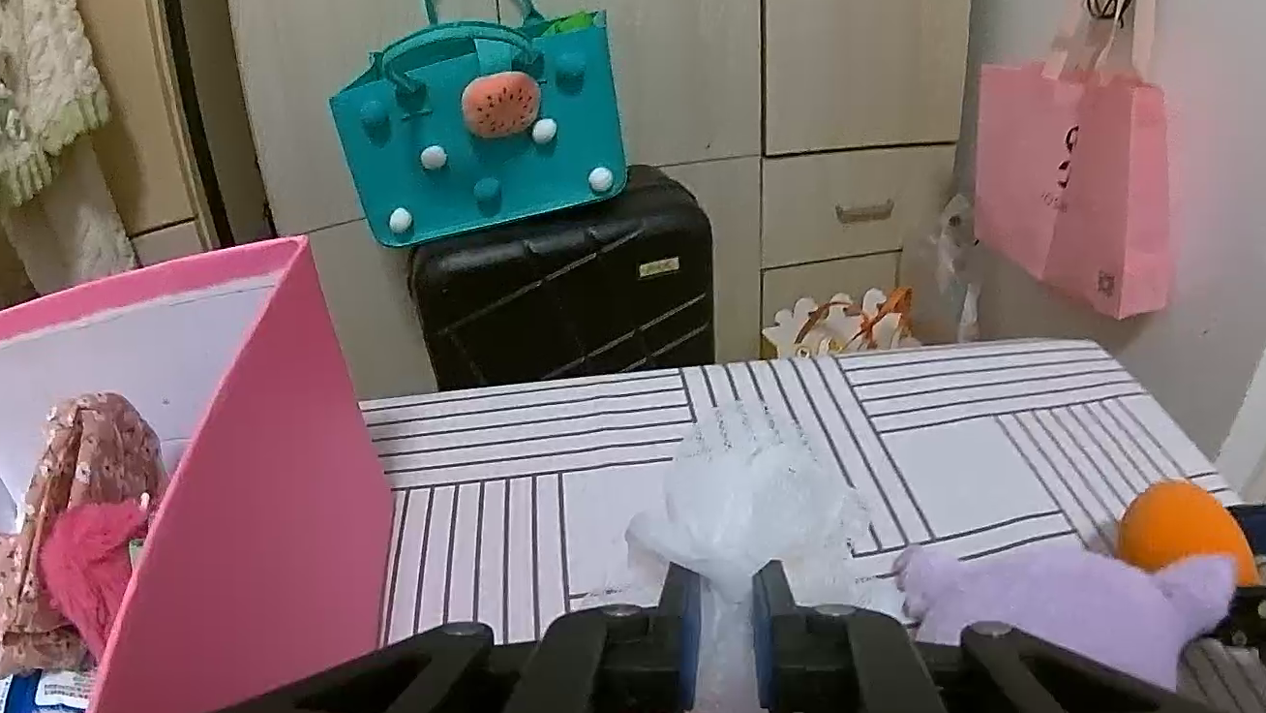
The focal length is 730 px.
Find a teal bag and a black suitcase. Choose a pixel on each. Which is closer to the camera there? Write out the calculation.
Teal bag: pixel (471, 122), depth ≈ 65.6 cm
Black suitcase: pixel (595, 289), depth ≈ 80.9 cm
Depths: 65.6 < 80.9
Closer: teal bag
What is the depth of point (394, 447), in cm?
28.2
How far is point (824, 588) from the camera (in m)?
0.144
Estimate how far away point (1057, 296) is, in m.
0.927
